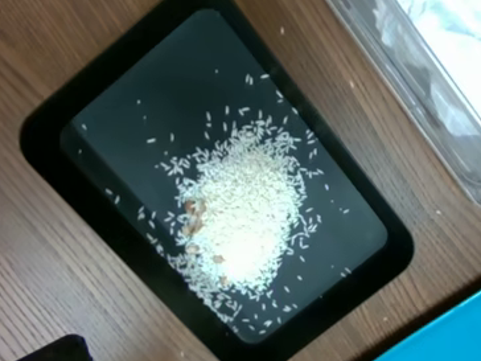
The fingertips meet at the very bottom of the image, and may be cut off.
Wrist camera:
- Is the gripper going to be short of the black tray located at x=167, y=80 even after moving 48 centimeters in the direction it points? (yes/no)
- No
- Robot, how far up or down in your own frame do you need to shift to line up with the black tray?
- Up: 1.4 centimeters
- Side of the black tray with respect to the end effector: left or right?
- Left
